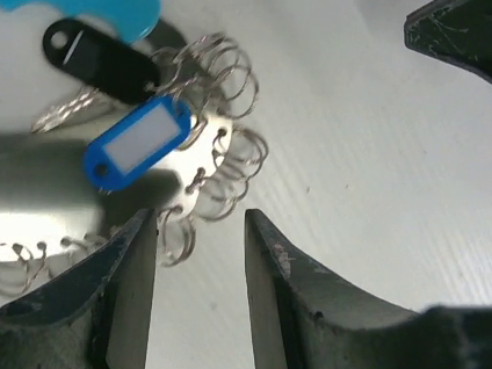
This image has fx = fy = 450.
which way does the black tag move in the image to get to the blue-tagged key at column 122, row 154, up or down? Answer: down
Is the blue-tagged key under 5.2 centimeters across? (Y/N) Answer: Y
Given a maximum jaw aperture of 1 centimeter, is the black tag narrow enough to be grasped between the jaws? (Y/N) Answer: N
